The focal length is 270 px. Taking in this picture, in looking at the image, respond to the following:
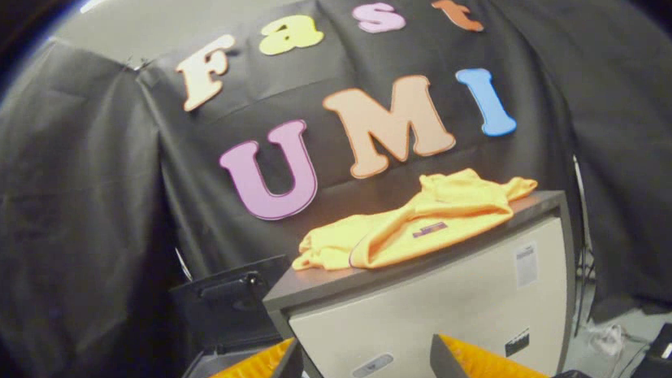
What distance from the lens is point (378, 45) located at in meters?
0.785

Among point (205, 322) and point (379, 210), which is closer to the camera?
point (205, 322)

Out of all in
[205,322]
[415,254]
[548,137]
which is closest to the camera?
[415,254]

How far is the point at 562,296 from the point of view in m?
0.253

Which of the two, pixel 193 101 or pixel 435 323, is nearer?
pixel 435 323

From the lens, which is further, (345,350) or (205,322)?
(205,322)

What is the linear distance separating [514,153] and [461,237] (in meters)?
0.728

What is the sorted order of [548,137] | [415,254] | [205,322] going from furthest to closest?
[548,137] > [205,322] > [415,254]

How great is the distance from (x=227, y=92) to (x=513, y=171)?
1.010 m

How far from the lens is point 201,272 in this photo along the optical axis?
2.419 ft

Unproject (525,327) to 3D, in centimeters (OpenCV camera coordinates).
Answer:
(25.7, 20.6, 24.6)

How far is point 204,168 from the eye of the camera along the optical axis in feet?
2.795

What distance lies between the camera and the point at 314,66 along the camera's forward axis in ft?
2.595

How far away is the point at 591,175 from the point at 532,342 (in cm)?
92.3

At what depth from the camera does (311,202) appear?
31.70 inches

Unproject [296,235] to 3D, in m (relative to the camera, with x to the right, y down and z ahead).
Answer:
(-0.125, 0.164, 0.826)

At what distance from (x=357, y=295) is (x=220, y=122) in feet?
2.648

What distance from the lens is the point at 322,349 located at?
0.238 m

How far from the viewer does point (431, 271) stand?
0.815 feet

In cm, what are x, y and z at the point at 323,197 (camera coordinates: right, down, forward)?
(-3.7, 2.7, 80.0)

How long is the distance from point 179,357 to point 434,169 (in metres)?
1.016

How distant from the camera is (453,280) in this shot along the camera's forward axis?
0.246 metres

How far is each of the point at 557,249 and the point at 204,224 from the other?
0.945 meters
